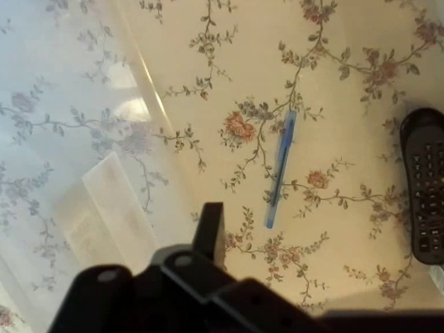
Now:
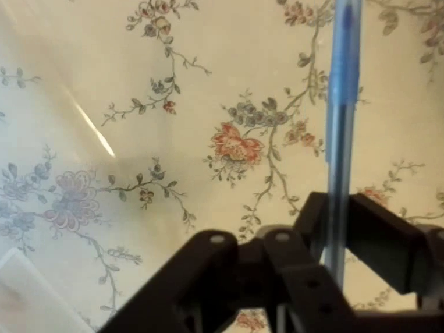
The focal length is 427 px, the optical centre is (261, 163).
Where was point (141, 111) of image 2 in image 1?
[187, 94]
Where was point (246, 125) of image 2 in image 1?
[247, 115]
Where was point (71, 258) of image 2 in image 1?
[127, 172]
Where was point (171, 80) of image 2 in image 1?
[208, 80]
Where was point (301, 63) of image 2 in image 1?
[286, 86]
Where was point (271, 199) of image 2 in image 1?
[254, 164]
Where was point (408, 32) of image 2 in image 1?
[355, 81]
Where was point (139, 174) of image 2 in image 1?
[178, 131]
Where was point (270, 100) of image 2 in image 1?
[265, 104]
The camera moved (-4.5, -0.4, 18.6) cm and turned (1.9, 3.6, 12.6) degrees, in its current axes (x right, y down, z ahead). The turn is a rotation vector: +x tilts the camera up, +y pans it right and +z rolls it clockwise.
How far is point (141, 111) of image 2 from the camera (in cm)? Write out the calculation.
Same point in image 1: (187, 94)
Lens distortion: small
With the camera's turn undone = (187, 94) rotated by (-1.9, -3.6, -12.6) degrees = (148, 128)
Disparity in y = 128 - 111 = 17 px
Pixels from centre = 128 - 163 = -35 px
Depth = (focal length * move down - pixels from centre * move ahead) / disparity = (427 * (-0.4) - (-35) * 18.6) / 17 = (-170.8 - (-651)) / 17 = 480.2 / 17 = 28.2 cm
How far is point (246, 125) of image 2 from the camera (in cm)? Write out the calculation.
Same point in image 1: (247, 115)
Lens distortion: small
With the camera's turn undone = (247, 115) rotated by (-1.9, -3.6, -12.6) degrees = (212, 136)
Disparity in x = 212 - 246 = -34 px
Pixels from centre = 212 - 261 = -49 px
Depth = (focal length * move right - pixels from centre * move ahead) / disparity = (427 * (-4.5) - (-49) * 18.6) / (-34) = (-1921.5 - (-911.4)) / (-34) = -1010.1 / (-34) = 29.7 cm
